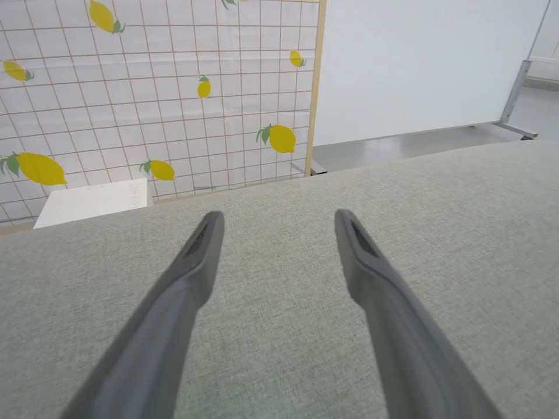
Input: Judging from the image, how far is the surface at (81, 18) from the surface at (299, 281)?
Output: 64.0 cm
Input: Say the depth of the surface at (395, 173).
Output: 31.5 cm
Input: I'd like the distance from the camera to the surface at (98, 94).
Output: 57.1 cm
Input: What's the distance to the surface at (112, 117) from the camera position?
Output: 60.7 cm
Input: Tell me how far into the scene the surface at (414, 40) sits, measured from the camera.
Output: 98.1 cm
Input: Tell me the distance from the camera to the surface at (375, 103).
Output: 106.8 cm
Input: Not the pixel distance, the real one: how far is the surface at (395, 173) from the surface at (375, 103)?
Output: 86.9 cm
